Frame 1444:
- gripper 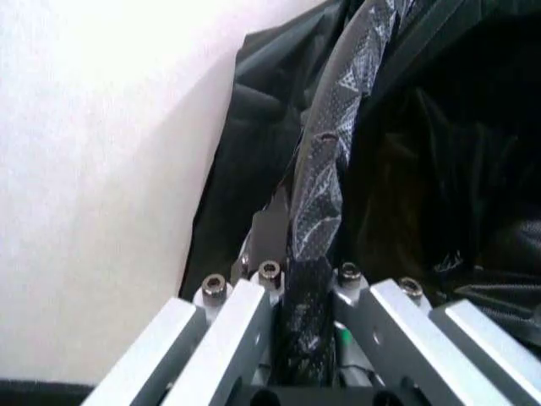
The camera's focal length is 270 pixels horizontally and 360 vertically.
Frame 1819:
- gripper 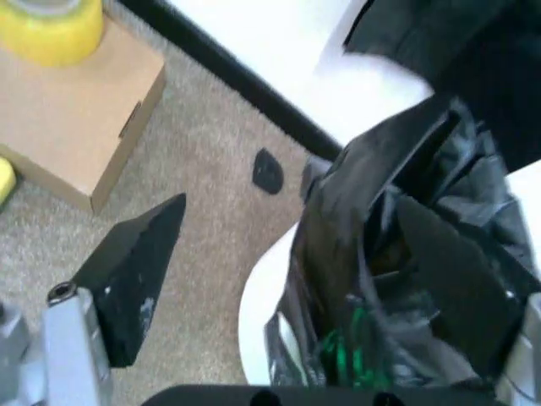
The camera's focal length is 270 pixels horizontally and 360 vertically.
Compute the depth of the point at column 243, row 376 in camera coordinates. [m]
0.380 metres.

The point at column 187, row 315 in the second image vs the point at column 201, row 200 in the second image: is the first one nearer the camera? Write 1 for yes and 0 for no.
1

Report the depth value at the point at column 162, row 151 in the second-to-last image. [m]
0.324 metres.

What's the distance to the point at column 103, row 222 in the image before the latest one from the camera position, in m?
0.331 metres.

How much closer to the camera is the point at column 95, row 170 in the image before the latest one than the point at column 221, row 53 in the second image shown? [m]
0.147 metres.

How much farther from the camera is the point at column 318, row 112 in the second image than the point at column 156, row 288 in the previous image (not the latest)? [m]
0.106 metres.

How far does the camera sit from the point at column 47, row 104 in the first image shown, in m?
0.278 metres.

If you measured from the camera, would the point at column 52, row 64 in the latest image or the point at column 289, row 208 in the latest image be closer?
The point at column 52, row 64 in the latest image.

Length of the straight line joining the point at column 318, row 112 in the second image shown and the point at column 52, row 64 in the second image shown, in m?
0.380 metres.

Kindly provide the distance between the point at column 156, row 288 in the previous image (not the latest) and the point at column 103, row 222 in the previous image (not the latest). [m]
0.098 metres.

